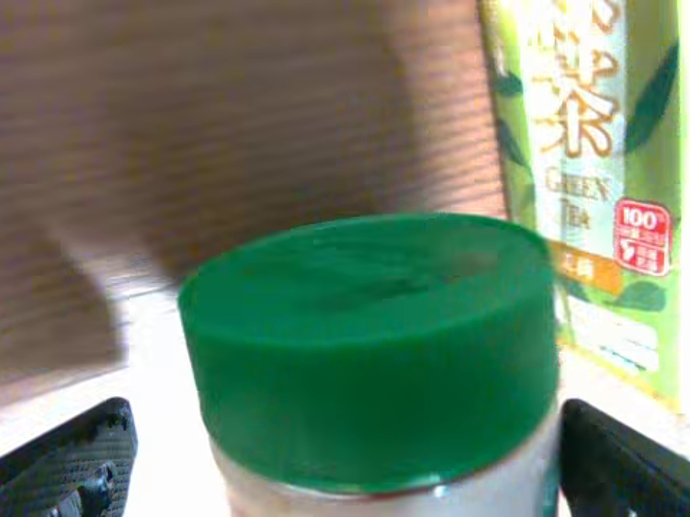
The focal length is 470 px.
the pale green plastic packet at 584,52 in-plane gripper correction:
0.049 m to the right; 0.069 m up
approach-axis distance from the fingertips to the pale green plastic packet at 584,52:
0.029 m
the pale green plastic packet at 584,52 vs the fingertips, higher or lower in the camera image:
higher
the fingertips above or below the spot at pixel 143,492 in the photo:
above
